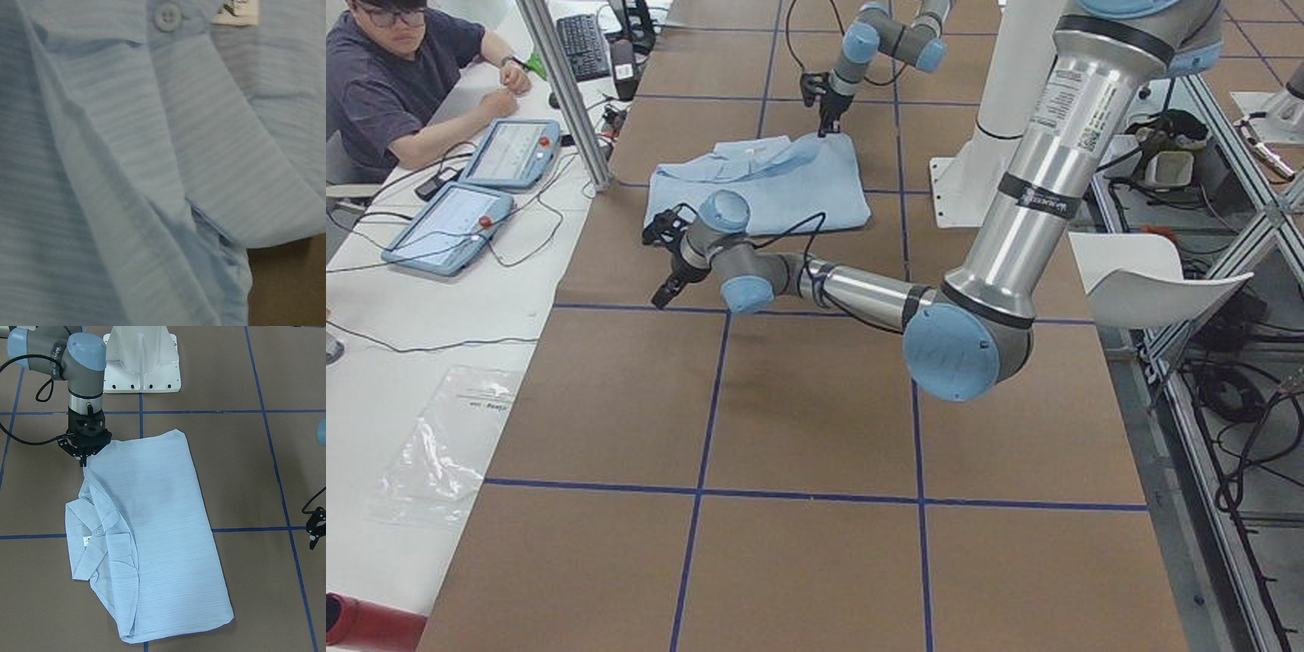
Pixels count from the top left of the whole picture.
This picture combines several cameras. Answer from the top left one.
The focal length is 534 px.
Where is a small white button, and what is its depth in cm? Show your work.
Position in the image: (168, 15)
Edge pixels: (157, 7), (177, 27)
Size in pixels = sqrt((177 - 157)^2 + (27 - 7)^2) = 28 px
Actual size: about 1.2 cm
Depth = focal length * actual size / size in pixels = 534 * 1.2 / 28 = 22.9 cm
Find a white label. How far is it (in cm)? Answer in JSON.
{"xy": [237, 4], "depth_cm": 24.7}
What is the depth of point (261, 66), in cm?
24.2
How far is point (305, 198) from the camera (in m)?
0.226
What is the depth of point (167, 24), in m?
0.236
